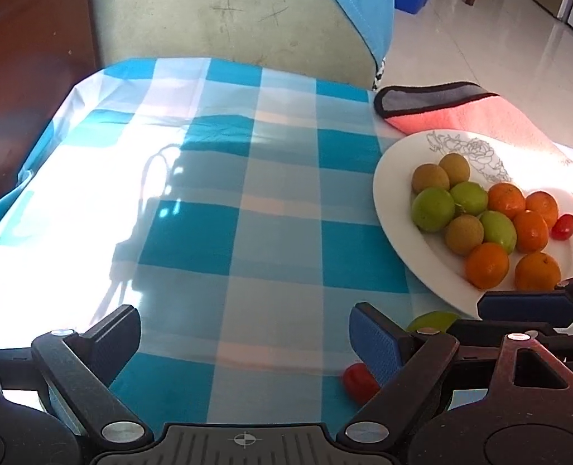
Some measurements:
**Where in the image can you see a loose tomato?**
(359, 381)

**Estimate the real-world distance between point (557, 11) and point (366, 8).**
approximately 299 cm

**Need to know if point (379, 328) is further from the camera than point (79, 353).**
yep

